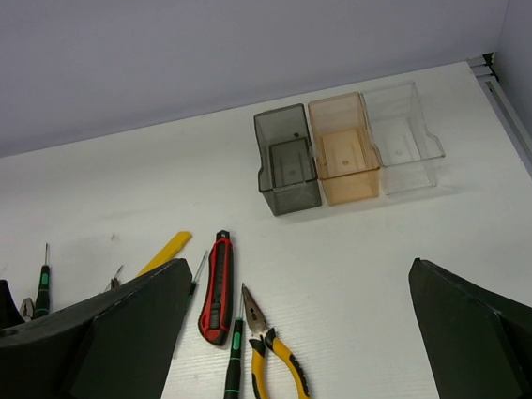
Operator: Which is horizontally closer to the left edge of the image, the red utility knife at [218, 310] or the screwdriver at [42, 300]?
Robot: the screwdriver
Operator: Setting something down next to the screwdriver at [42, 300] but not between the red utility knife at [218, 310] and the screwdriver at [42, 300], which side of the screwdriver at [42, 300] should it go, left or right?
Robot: left
